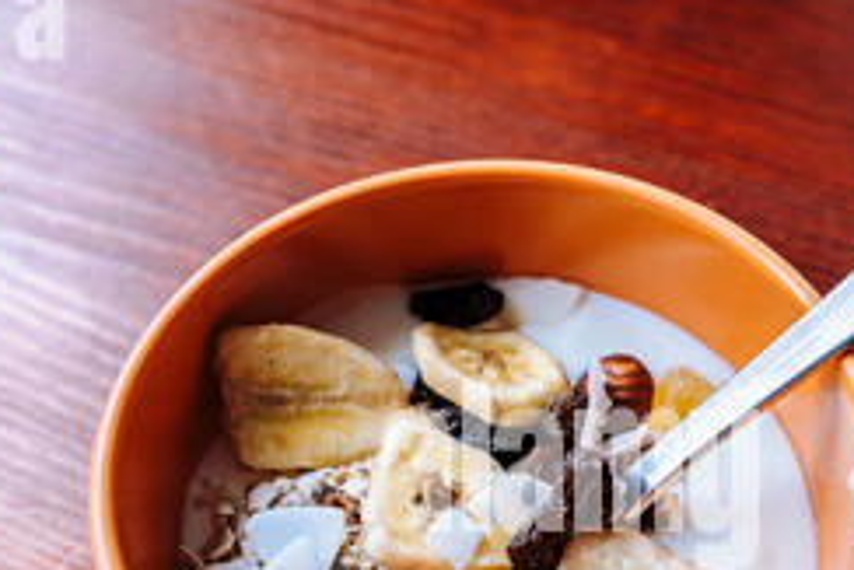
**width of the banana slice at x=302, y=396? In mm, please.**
25 mm.

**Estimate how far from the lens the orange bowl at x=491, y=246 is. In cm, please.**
35.3 cm.

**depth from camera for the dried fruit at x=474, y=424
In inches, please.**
13.3 in.

